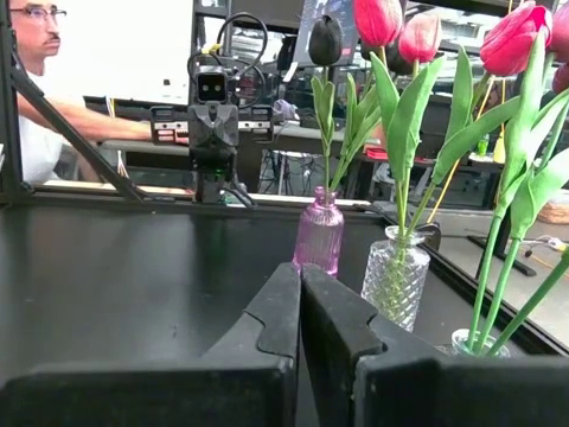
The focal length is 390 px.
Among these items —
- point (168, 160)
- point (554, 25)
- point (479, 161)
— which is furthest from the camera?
point (479, 161)

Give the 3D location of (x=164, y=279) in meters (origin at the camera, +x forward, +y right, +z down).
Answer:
(0.484, -0.154, 0.084)

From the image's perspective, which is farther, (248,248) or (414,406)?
(248,248)

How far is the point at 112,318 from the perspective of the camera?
0.392 m

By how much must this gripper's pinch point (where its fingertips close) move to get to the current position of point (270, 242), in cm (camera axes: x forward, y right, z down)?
(53.8, -3.0, 3.0)

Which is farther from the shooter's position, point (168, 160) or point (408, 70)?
point (168, 160)

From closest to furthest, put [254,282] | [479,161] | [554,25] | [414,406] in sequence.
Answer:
[414,406], [554,25], [254,282], [479,161]

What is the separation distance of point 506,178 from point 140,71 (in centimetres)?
326.0

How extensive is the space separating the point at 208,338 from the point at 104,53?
317.8 cm

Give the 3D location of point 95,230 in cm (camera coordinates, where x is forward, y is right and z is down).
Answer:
(60.1, -30.2, 2.7)

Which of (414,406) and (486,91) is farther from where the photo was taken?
(486,91)

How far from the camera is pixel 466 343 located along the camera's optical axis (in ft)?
0.849

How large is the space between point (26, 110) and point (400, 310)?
2.428ft

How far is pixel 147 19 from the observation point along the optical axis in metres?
2.927

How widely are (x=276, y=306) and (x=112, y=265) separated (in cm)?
48.2

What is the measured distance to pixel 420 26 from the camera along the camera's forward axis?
0.356 m

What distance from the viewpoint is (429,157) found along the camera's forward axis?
240.7cm

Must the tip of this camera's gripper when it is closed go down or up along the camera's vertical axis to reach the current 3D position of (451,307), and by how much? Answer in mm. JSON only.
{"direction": "down", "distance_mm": 106}

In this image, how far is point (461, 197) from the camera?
3.992m

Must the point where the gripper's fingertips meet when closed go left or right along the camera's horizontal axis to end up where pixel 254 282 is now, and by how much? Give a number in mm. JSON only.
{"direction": "left", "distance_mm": 46}

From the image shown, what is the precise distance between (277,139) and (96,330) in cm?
77.0

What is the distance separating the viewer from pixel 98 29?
2.866m

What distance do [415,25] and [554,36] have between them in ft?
0.446

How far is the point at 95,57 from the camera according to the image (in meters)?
2.922

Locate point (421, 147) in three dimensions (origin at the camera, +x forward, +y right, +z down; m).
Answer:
(2.377, 0.832, -0.401)

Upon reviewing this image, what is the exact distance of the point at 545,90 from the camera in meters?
0.280

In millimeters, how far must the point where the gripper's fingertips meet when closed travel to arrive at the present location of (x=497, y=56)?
237
